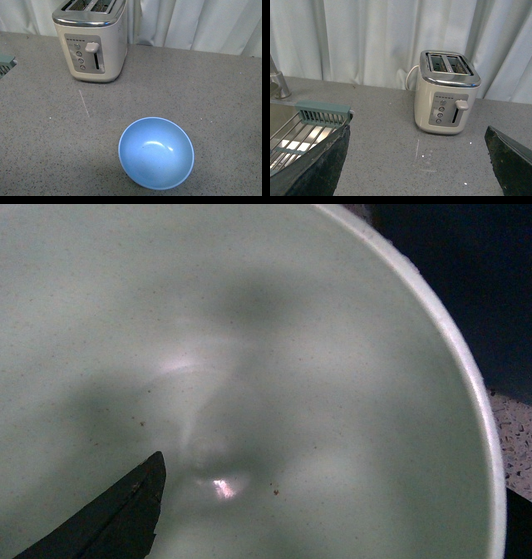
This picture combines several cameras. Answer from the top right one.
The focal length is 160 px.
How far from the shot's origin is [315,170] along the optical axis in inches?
2.59

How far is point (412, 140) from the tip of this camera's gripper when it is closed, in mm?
367

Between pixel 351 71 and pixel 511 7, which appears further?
pixel 351 71

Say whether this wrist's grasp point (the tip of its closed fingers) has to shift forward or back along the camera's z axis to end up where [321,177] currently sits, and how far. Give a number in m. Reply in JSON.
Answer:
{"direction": "back", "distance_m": 0.031}

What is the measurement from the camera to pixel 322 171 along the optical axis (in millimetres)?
70

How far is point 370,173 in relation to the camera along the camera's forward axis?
0.370 metres

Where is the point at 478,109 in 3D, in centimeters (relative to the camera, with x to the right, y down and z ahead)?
(28.6, 3.4, 59.9)

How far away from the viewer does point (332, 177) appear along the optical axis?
8.0 centimetres

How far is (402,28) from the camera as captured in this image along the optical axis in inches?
22.13

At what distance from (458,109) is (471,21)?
0.318 metres

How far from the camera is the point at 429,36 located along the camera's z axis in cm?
56.6

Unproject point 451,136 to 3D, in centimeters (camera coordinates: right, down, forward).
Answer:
(14.7, 10.6, 47.8)

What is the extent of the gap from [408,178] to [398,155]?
6.4cm

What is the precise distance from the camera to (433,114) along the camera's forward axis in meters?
0.428

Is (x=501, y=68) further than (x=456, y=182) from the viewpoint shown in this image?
Yes

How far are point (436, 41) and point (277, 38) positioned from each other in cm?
58.9

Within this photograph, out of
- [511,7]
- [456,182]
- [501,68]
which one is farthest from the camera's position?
[501,68]

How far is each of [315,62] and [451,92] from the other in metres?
0.557

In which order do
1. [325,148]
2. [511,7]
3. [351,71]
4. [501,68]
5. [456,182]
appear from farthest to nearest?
[351,71] > [501,68] > [511,7] > [456,182] > [325,148]

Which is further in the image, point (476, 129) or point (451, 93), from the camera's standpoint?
point (476, 129)

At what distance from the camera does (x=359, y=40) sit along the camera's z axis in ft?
1.981

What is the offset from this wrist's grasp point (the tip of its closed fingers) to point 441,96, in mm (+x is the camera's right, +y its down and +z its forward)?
(89, -27, 297)

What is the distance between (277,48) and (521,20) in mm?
874

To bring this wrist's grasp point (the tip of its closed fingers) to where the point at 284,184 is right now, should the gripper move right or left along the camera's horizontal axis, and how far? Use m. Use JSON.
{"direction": "left", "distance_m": 0.051}

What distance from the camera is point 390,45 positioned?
23.11 inches

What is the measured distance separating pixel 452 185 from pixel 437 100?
0.195 m

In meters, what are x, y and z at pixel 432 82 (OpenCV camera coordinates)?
(0.075, -0.044, 0.390)
